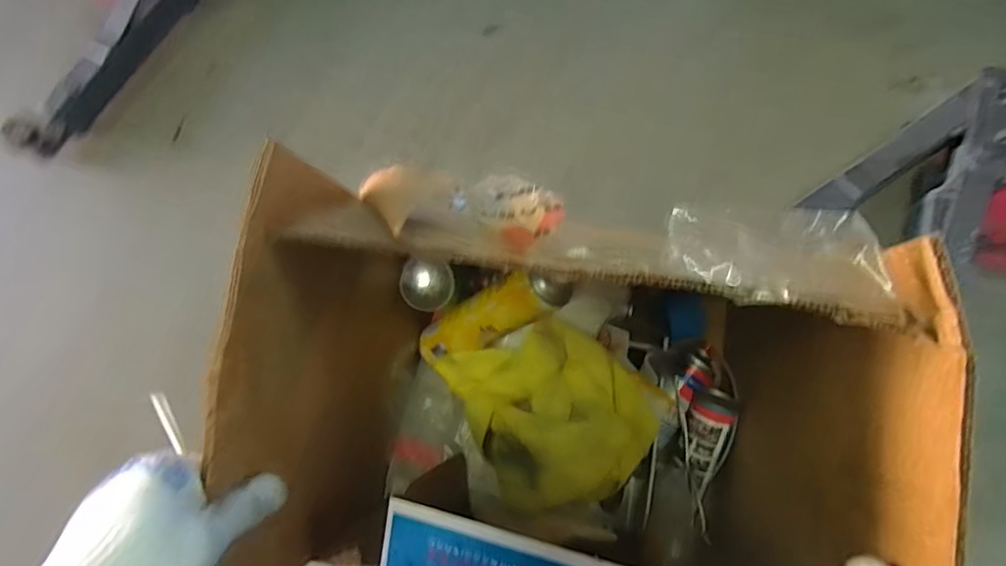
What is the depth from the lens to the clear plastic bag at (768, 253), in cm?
31.5
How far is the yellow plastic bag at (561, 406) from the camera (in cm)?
60.7
